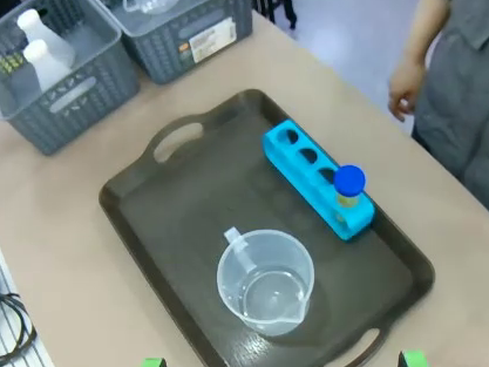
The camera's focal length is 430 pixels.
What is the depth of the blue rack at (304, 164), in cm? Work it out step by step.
True size: about 17.4 cm
Opposite edges: (273, 128), (363, 228)
Size in pixels = sqrt((363 - 273)^2 + (228 - 128)^2) = 135 px
Distance from the camera = focal length * true size / size in pixels = 430 * 17.4 / 135 = 55.4 cm
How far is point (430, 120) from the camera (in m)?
0.656
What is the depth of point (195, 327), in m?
0.506
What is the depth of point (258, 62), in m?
0.667
